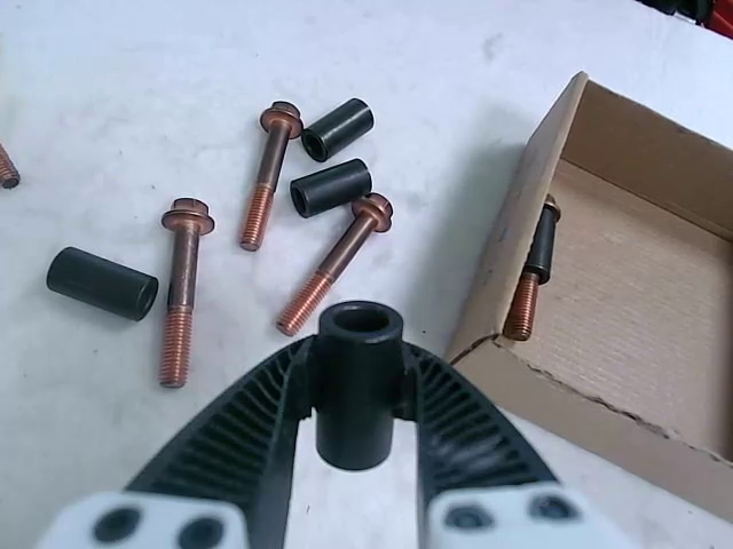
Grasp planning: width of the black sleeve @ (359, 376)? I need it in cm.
2.1 centimetres.

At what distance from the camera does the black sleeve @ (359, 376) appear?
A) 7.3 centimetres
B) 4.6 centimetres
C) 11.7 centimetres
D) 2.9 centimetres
C)

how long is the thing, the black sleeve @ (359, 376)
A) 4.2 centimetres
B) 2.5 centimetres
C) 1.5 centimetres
A)

